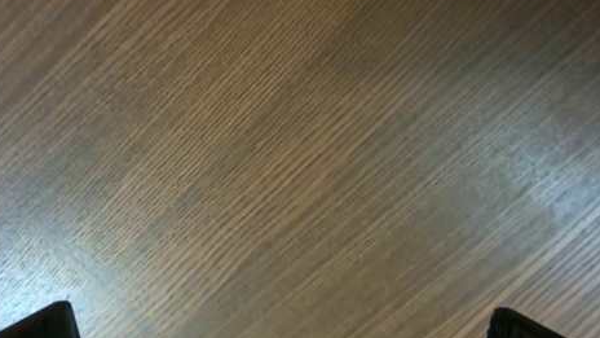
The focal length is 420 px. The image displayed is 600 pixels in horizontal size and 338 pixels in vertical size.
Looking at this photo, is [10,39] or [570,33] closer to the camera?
[10,39]

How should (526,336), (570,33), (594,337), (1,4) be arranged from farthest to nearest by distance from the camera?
(594,337) > (570,33) > (1,4) > (526,336)

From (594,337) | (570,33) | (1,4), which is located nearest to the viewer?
(1,4)

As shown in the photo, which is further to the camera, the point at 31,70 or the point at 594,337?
the point at 594,337

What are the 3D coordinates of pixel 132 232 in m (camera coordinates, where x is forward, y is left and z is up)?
(0.224, 0.091, -0.034)

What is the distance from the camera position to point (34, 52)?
0.673 feet

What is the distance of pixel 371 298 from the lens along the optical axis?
241 millimetres

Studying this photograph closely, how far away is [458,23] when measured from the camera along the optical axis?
219 mm

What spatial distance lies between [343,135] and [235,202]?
0.068 metres

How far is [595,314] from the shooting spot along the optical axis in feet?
0.831

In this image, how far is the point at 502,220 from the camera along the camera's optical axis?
239 millimetres

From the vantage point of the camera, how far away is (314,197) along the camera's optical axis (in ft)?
0.749

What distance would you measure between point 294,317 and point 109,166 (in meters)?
0.131

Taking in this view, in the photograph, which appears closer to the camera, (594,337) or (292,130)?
(292,130)

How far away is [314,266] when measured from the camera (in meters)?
0.235

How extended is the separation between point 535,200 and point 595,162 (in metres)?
0.039

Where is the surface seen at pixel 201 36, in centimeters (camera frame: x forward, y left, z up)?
(21.0, 5.0, 6.7)

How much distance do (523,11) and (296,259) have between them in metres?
0.178

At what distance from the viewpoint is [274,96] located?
0.714 ft

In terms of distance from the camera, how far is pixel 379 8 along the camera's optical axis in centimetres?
21.5

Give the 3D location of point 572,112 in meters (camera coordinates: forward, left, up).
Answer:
(0.232, -0.149, 0.031)

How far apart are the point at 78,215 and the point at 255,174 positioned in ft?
0.319

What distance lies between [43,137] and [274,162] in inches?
4.75
